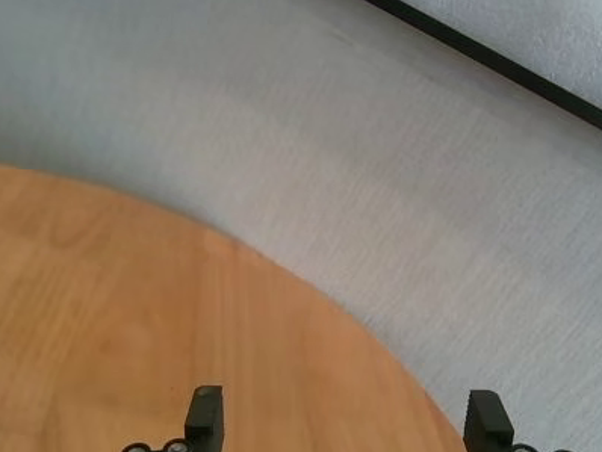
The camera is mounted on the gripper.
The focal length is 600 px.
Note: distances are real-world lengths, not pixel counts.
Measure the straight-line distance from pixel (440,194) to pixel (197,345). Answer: ~8.9 inches
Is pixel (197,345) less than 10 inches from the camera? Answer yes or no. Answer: No
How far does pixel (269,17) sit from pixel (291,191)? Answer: ~5.7 inches
